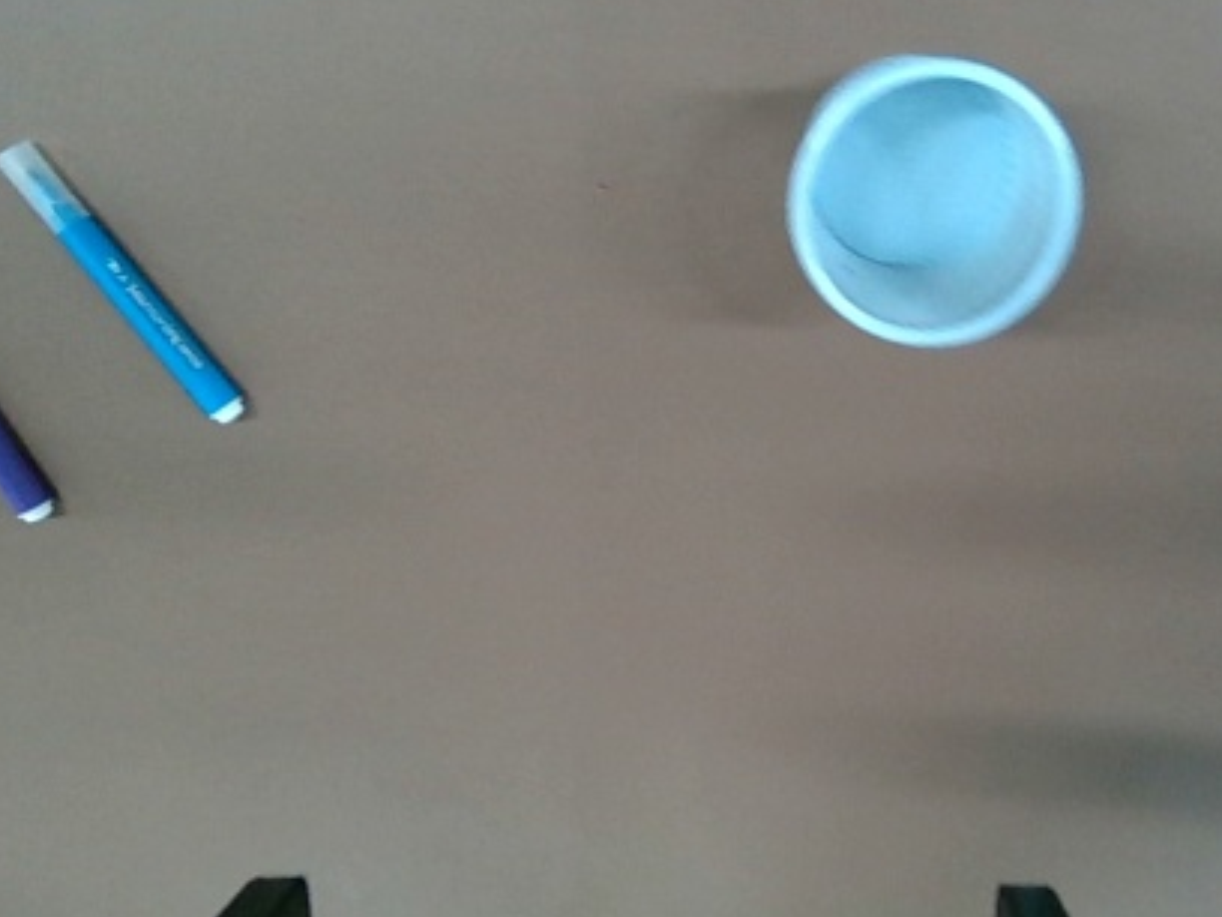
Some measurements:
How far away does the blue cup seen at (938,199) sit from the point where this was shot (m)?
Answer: It's roughly 0.456 meters from the lens.
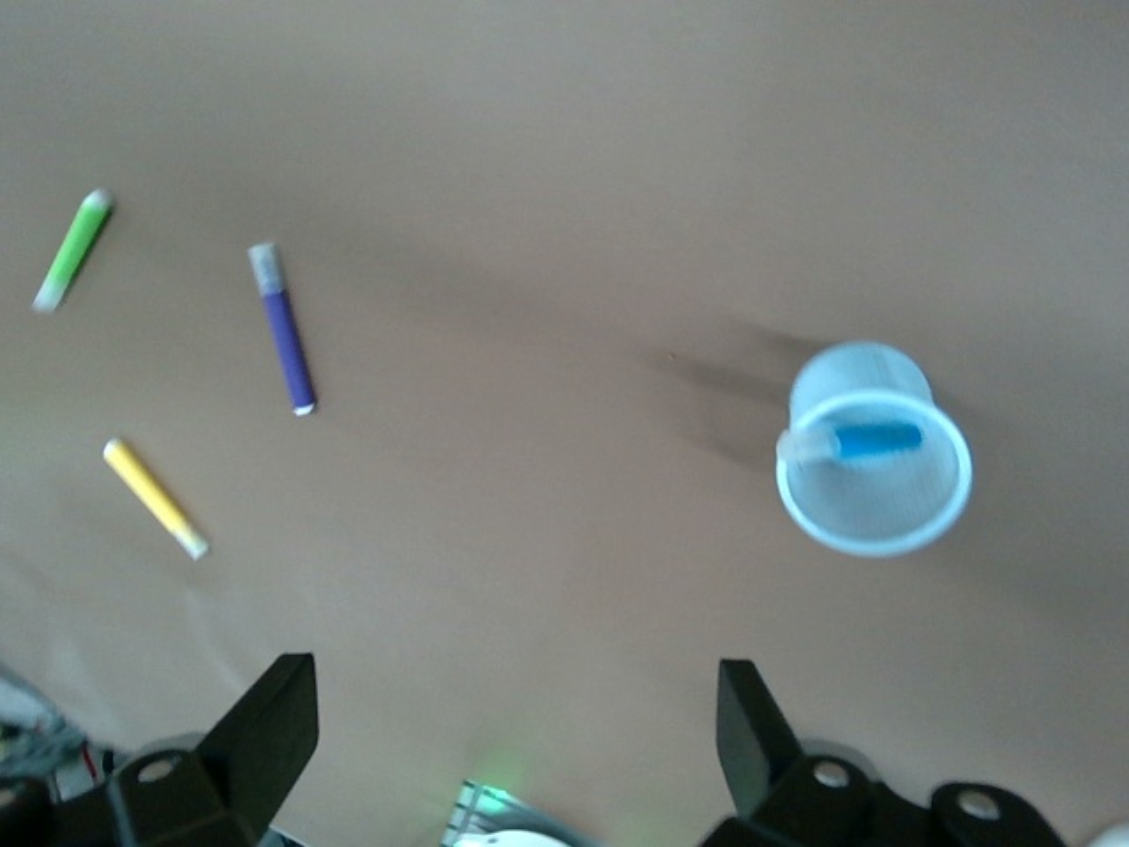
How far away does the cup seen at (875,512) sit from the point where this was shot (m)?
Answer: It's roughly 0.383 meters from the lens.
